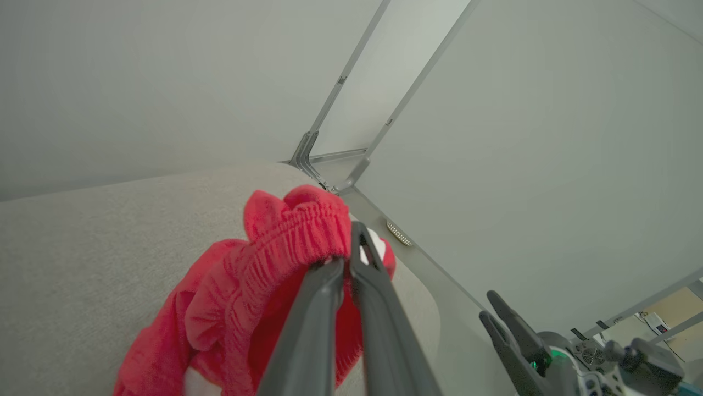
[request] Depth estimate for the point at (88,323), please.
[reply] roughly 24.1 centimetres
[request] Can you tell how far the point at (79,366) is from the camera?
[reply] roughly 21.2 centimetres
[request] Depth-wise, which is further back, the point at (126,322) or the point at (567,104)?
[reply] the point at (567,104)
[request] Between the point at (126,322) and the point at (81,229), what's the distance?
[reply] roughly 13.6 centimetres
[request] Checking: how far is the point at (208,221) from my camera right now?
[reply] roughly 42.4 centimetres
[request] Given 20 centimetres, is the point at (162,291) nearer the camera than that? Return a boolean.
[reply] false
